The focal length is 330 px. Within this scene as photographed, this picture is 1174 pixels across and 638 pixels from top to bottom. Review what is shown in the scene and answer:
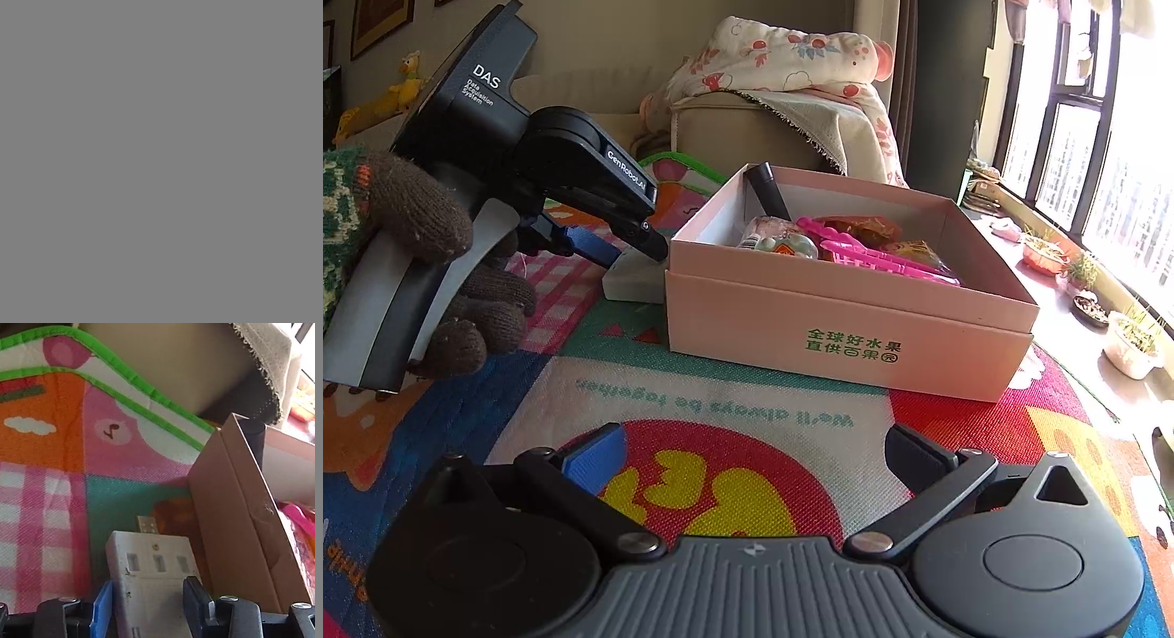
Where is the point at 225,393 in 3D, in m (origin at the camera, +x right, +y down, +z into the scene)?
(0.076, -0.097, 0.359)

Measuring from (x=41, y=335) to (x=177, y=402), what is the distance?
6.25 inches

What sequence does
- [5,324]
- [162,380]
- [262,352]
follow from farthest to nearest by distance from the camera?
[5,324], [162,380], [262,352]

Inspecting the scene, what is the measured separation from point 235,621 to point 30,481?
16.3 cm

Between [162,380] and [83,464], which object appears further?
[162,380]

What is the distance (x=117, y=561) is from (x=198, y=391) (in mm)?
241

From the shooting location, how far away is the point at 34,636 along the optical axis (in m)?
0.07

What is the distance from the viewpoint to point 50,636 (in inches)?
2.93

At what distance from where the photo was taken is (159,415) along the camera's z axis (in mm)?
318

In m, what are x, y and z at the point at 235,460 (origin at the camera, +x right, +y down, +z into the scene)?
(0.050, -0.013, 0.210)

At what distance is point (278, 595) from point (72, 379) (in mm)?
248

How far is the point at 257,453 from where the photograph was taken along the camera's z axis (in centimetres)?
22.7

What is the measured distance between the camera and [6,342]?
0.900 ft

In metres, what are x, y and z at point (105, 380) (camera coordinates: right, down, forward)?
(-0.049, -0.097, 0.310)

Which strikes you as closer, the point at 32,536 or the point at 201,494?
the point at 32,536

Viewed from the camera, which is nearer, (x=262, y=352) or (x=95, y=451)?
(x=95, y=451)

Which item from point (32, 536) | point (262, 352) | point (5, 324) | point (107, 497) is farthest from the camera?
point (5, 324)

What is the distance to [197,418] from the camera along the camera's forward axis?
0.34 m

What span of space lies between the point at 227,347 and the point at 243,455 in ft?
0.53

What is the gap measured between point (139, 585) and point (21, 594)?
0.199 feet

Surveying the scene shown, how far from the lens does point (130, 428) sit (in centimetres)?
28.7

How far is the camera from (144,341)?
11.97 inches

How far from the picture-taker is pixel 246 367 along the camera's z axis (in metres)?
0.33
